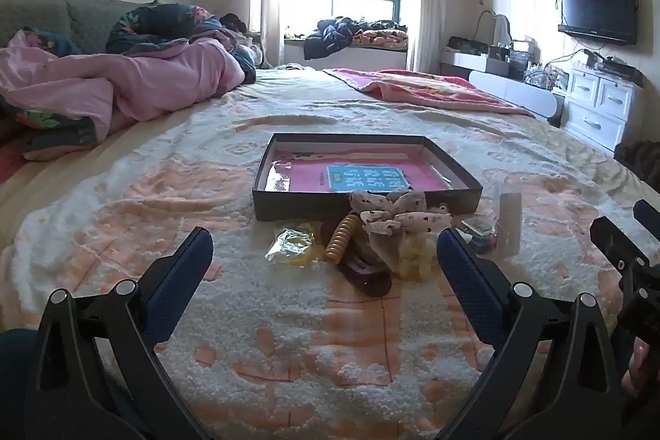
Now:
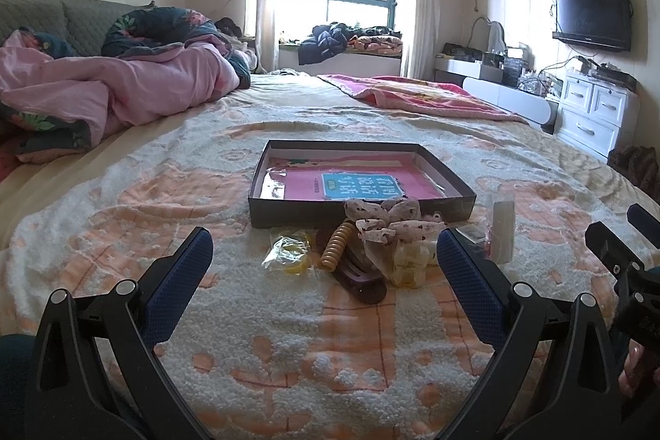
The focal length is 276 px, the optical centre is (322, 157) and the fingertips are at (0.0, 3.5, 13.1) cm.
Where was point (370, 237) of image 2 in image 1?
[375, 228]
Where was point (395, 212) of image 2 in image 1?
[400, 204]
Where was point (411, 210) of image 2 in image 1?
[417, 202]
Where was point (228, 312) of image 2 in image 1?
[232, 305]
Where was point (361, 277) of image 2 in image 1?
[366, 269]
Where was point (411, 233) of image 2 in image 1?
[417, 225]
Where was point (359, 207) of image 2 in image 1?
[364, 199]
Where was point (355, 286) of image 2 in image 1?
[360, 278]
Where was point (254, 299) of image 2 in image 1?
[258, 292]
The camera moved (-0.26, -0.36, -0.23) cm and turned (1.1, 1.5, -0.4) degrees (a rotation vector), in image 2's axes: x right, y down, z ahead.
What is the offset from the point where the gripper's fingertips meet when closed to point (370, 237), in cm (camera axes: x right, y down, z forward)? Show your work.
Same point in image 1: (375, 228)
Lens distortion: small
Corrected for the turn = (375, 228) rotated by (-1.1, -1.5, 0.4) degrees = (367, 234)
Disparity in x = 367 − 370 = -3 px, too small to triangulate
Depth by eye ≈ 23.1 cm
Right of the camera ≈ 4.2 cm
Down from the camera ≈ 7.0 cm
From the fingertips = (right, down, depth) − fingertips = (4.2, 7.0, 23.1) − (0.0, 3.5, 13.1) = (4.2, 3.5, 10.0) cm
Between the fingers? no
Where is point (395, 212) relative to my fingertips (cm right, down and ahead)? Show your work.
Same point in image 1: (400, 204)
Lens distortion: small
Corrected for the turn = (400, 204) rotated by (-1.1, -1.5, 0.4) degrees = (392, 210)
Disparity in x = 392 − 395 = -3 px, too small to triangulate
Depth by eye ≈ 28.8 cm
Right of the camera ≈ 7.9 cm
Down from the camera ≈ 6.0 cm
From the fingertips = (right, down, depth) − fingertips = (7.9, 6.0, 28.8) − (0.0, 3.5, 13.1) = (7.9, 2.5, 15.7) cm
Between the fingers? no
